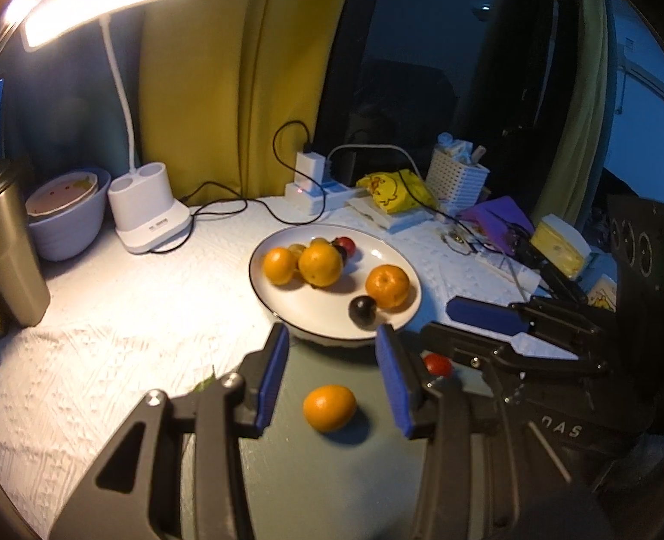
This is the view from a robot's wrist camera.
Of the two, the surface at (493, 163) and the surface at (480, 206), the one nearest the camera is the surface at (480, 206).
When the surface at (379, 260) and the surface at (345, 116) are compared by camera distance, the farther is the surface at (345, 116).
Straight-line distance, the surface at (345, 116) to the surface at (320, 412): 0.48m.
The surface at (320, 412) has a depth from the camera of 0.15m.
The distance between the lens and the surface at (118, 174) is 0.25m.
